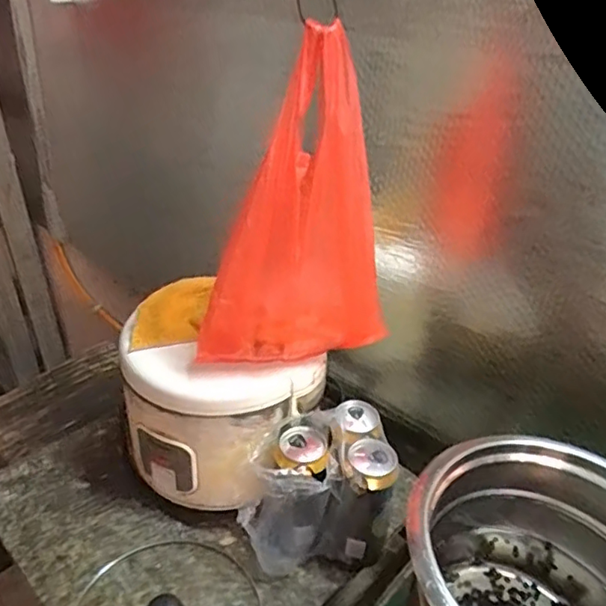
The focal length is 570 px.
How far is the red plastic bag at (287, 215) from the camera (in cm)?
56.8
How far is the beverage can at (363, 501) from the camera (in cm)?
67.7
